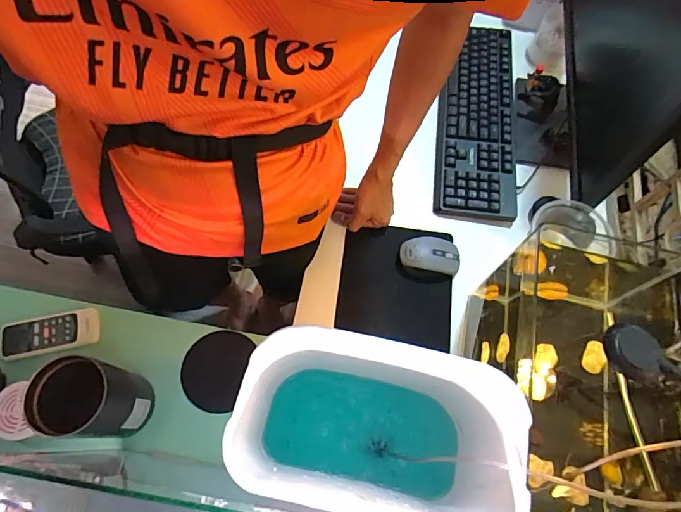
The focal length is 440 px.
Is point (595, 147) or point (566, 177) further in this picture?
point (566, 177)

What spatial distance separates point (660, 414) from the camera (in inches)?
19.56

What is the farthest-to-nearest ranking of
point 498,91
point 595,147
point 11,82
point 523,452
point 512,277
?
point 11,82
point 498,91
point 595,147
point 512,277
point 523,452

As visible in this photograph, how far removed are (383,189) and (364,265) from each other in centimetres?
12.6

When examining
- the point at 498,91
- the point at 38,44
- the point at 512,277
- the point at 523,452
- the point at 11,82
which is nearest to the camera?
the point at 38,44

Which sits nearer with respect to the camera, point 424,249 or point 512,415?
point 512,415

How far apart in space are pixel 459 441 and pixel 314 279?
312 millimetres

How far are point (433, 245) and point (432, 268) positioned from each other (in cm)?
3.7

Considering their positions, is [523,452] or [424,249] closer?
[523,452]

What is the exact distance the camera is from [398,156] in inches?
25.17

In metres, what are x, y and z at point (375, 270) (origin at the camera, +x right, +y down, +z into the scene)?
(0.056, 0.023, 0.704)

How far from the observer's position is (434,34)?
0.489 meters

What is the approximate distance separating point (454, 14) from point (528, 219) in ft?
1.331

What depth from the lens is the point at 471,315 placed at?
27.04 inches

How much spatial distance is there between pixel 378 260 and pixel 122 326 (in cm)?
40.7

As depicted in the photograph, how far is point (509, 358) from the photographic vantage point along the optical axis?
0.533 metres

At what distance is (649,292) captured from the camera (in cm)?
55.2

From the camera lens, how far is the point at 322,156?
49.5 centimetres

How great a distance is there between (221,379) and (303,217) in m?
0.279

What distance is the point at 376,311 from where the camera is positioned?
675 millimetres

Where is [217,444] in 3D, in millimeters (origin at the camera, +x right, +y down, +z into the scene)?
(-166, 254, 593)

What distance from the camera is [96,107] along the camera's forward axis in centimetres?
35.6

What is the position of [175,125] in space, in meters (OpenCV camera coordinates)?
(-0.147, -0.116, 0.391)
